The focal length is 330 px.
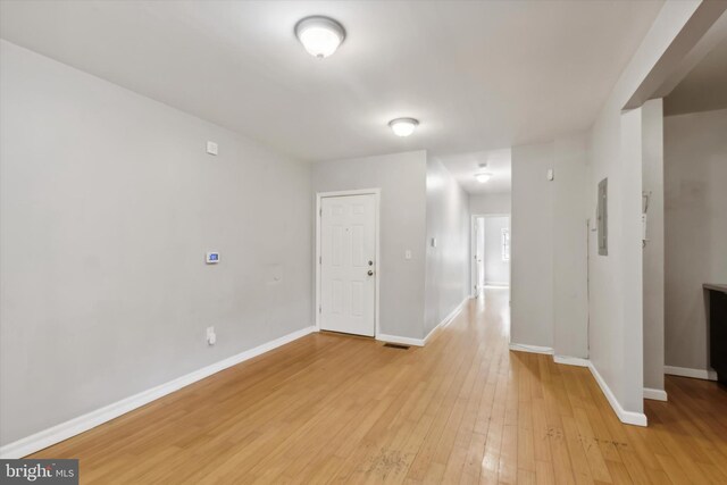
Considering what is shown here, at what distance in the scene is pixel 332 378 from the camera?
129 inches

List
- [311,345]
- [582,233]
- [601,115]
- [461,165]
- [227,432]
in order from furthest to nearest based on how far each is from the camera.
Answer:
[461,165], [311,345], [582,233], [601,115], [227,432]

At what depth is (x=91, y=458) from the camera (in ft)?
6.77

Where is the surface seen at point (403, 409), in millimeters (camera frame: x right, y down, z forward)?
(324, 1342, 2670)

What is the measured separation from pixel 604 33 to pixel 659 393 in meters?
2.85

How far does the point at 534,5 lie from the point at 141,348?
362 centimetres

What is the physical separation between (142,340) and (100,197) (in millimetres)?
1199

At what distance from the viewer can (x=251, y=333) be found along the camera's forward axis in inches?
154

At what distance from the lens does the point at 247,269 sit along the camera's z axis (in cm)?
385

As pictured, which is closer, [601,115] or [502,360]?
[601,115]

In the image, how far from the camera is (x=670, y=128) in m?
3.40

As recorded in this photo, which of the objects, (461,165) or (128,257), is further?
(461,165)

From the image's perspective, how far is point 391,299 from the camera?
454 centimetres

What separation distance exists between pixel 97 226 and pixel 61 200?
0.27 metres

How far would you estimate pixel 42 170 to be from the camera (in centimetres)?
221

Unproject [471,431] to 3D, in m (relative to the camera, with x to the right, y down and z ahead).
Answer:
(0.77, 1.34, 2.36)

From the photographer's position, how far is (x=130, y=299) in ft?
8.85

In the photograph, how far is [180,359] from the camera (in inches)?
122

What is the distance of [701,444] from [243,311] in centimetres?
398

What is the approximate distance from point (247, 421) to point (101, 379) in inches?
44.9

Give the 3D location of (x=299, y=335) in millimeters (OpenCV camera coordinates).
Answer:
(-911, 1322, 4715)

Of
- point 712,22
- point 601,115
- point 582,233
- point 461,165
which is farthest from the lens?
point 461,165
